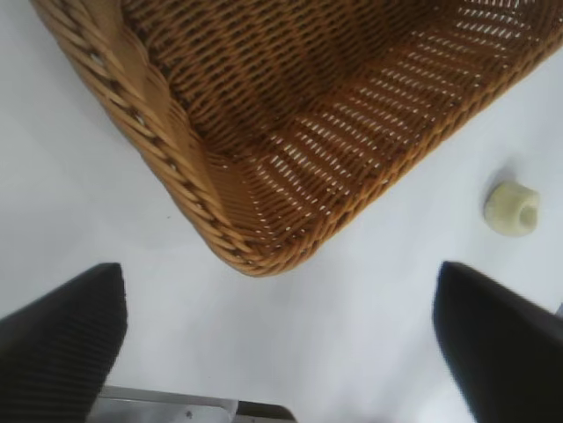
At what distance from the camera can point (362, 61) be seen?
0.316 metres

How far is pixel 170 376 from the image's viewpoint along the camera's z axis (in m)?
0.339

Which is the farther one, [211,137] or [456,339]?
[211,137]

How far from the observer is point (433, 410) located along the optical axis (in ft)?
1.904

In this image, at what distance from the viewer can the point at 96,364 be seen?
10.7cm

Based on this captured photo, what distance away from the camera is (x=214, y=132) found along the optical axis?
27.5 centimetres

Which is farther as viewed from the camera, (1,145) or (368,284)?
(368,284)

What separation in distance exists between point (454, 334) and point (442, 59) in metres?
0.232

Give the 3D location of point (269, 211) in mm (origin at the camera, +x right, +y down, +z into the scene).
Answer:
(-10, 6, 256)

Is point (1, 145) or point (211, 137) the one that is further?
point (211, 137)

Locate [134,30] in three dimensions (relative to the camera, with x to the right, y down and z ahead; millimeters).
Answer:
(-77, -85, 231)

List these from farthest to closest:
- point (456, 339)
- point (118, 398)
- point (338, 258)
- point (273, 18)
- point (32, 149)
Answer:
point (338, 258), point (118, 398), point (273, 18), point (32, 149), point (456, 339)

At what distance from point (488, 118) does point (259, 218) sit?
28.8 cm

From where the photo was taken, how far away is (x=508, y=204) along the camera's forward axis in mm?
456

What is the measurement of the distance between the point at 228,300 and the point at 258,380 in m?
0.096

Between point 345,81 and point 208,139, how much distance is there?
0.344 ft

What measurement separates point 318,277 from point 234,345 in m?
0.088

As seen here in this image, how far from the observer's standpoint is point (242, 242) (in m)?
0.215

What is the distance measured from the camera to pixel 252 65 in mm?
273

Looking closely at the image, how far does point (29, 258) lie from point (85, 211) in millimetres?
38

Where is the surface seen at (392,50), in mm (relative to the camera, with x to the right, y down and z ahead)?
(74, -105, 321)

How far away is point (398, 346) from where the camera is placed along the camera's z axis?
491 millimetres

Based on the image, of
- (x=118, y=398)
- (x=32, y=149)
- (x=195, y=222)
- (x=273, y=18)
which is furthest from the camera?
(x=118, y=398)
